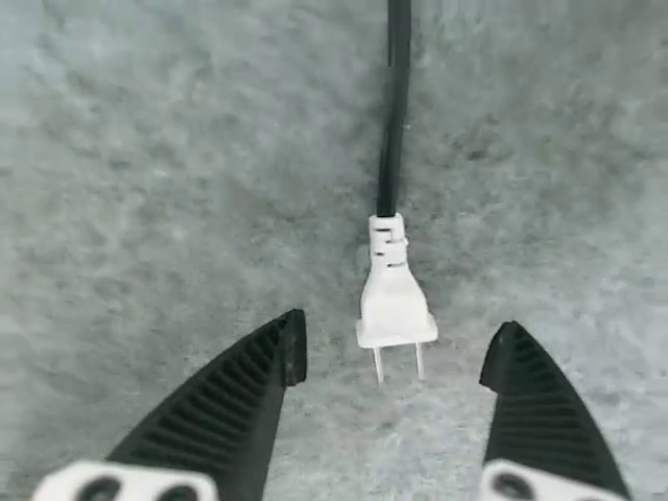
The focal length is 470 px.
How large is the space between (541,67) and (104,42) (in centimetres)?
11.2

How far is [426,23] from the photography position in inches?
4.63

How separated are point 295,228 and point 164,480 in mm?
79

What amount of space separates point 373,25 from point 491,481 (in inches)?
4.09

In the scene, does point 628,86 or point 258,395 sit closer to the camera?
point 258,395

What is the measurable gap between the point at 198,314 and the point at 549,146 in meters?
0.116

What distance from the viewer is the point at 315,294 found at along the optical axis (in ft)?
0.483

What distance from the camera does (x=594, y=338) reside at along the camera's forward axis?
0.151 m

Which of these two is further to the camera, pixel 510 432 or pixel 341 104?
pixel 341 104

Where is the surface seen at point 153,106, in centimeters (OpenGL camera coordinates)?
(-5.1, 3.9, -12.7)

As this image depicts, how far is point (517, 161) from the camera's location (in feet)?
0.425

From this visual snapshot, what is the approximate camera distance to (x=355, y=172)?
0.132 meters

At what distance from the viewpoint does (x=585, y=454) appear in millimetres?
82

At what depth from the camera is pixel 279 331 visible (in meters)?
0.116

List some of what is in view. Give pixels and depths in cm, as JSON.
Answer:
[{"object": "white two-prong plug", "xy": [397, 305], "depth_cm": 13.8}]

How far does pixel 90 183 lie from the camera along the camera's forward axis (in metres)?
0.135

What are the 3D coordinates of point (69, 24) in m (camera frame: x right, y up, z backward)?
(-0.070, 0.057, -0.119)

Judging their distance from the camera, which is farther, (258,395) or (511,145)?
(511,145)
